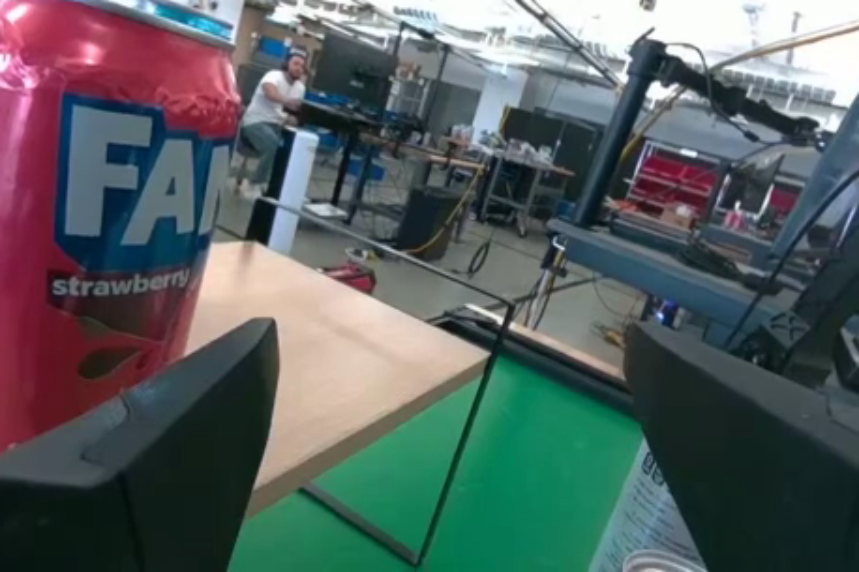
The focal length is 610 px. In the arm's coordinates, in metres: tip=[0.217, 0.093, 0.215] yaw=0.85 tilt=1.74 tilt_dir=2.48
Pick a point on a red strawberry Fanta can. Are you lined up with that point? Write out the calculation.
Red strawberry Fanta can: at (96, 105)
Going straight down, the gripper lands: below the image
Error right in the image ≈ -0.083 m
Error up in the image ≈ 0.025 m
Image right, in the arm's axes = (cos(yaw), sin(yaw)) = (cos(0.85), sin(0.85)) = (0.660, 0.751)
Image up, in the arm's axes = (-sin(yaw), cos(yaw)) = (-0.751, 0.660)
Move = error right * image right + error up * image up = -0.083 * (0.660, 0.751) + 0.025 * (-0.751, 0.660) = (-0.074, -0.046) m
Target = tip + move = (0.217, 0.093) + (-0.074, -0.046) = (0.143, 0.047) m
Length of the move = sqrt((-0.074)^2 + (-0.046)^2) = 0.087 m
Lined up (within 0.02 m)? 0.087 >= 0.02, so no
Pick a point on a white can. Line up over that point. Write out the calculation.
White can: at (646, 527)
Going straight down, the gripper lands: below the image
Error right in the image ≈ 0.114 m
Error up in the image ≈ 0.108 m
Image right, in the arm's axes = (cos(yaw), sin(yaw)) = (cos(0.85), sin(0.85)) = (0.660, 0.751)
Image up, in the arm's axes = (-sin(yaw), cos(yaw)) = (-0.751, 0.660)
Move = error right * image right + error up * image up = 0.114 * (0.660, 0.751) + 0.108 * (-0.751, 0.660) = (-0.006, 0.157) m
Target = tip + move = (0.217, 0.093) + (-0.006, 0.157) = (0.211, 0.250) m
Length of the move = sqrt((-0.006)^2 + 0.157^2) = 0.157 m
Lined up before the move (within 0.02 m)? 0.157 >= 0.02, so no
